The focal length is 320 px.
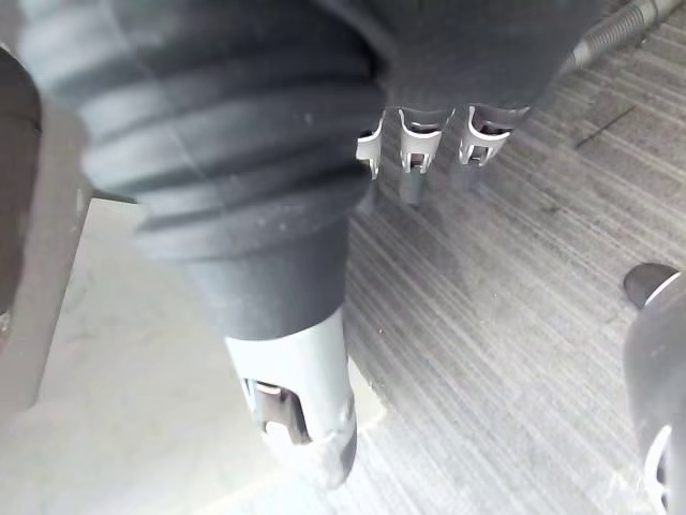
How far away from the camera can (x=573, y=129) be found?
0.526m

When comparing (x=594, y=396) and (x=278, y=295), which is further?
(x=594, y=396)

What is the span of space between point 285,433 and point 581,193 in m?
0.629

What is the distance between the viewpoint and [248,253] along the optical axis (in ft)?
0.184

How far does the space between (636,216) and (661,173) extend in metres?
0.067

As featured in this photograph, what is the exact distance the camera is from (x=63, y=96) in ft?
0.159

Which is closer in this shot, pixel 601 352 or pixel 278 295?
pixel 278 295

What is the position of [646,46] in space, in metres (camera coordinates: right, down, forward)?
(0.468, -0.335, 0.468)

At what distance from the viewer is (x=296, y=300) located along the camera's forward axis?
0.062 meters

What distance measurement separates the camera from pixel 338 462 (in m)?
0.069

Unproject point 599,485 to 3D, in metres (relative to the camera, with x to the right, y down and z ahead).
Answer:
(0.408, 0.330, 0.490)

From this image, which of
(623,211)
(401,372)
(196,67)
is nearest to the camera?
(196,67)

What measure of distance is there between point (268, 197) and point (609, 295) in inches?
24.35

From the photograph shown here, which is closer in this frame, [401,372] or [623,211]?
[623,211]

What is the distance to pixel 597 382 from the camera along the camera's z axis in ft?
1.637

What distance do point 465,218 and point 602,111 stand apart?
0.256m

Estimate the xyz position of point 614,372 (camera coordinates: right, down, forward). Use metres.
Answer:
(0.423, 0.154, 0.486)

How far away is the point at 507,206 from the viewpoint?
1.915 feet

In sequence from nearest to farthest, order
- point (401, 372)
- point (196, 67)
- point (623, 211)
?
point (196, 67) < point (623, 211) < point (401, 372)

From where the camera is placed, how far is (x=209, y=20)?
44mm

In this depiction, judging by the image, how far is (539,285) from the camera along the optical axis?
55.1 cm

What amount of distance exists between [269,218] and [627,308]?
2.038ft

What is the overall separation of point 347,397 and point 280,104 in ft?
0.187
